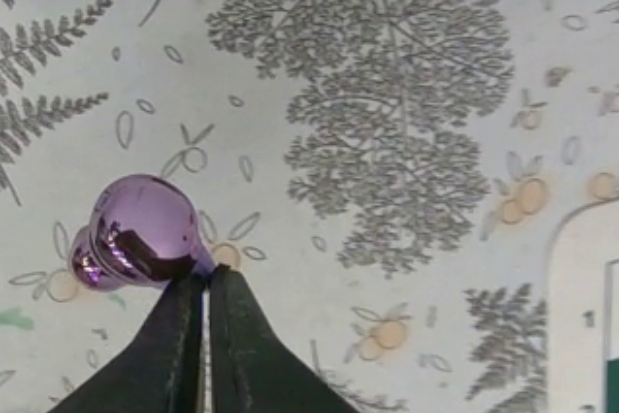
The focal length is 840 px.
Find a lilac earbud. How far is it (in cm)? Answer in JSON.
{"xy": [138, 247], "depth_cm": 13.5}
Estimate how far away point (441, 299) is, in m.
0.261
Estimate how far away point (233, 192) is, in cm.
23.5
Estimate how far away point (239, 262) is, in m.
0.243
